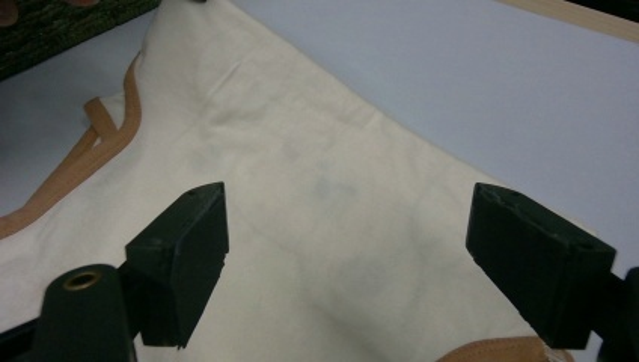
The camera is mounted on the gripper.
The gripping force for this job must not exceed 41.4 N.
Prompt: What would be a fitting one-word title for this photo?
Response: Fabric

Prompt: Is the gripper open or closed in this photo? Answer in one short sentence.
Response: The gripper is open.

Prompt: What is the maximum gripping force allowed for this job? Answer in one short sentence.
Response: The maximum gripping force allowed is 41.4 N.

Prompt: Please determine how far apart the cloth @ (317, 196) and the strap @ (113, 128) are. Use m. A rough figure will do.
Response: 0.14 m

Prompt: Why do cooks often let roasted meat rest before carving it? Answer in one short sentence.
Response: Resting helps the meat keep more of its juices when it is cut.

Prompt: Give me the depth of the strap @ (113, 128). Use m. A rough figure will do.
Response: 0.21 m

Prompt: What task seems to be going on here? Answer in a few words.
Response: Handling a cloth item

